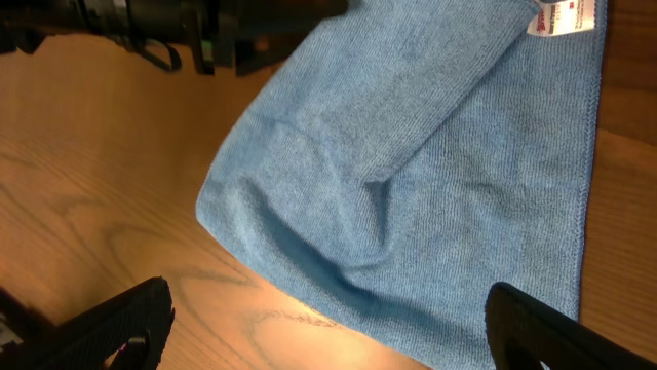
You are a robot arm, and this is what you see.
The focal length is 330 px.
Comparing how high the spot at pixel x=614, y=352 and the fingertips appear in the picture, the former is lower.
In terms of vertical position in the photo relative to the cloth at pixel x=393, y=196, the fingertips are further down.
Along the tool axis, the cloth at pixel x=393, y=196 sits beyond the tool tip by 6 inches.
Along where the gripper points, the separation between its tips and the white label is 6 inches.
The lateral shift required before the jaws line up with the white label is 6 inches right.
